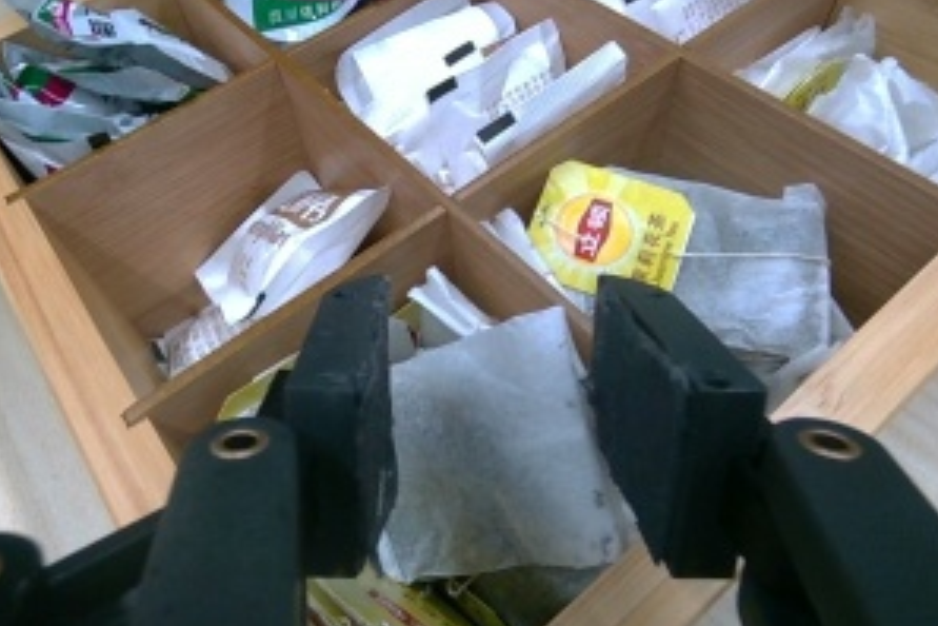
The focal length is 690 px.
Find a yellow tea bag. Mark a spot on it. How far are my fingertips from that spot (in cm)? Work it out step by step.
Where the fingertips would meet: at (485, 323), depth ≈ 11.2 cm
Yellow tea bag: at (611, 222), depth ≈ 14.6 cm
Forward = object depth - fingertip depth = 14.6 - 11.2 = 3.4 cm
Right of the fingertips ≈ 2.9 cm
Down from the fingertips ≈ -1.9 cm
Straight-line distance = sqrt(forward^2 + right^2 + down^2) = sqrt(3.4^2 + 2.9^2 + (-1.9)^2) = 4.9 cm
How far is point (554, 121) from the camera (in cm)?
15.3
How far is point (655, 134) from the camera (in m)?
0.17
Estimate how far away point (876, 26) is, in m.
0.18
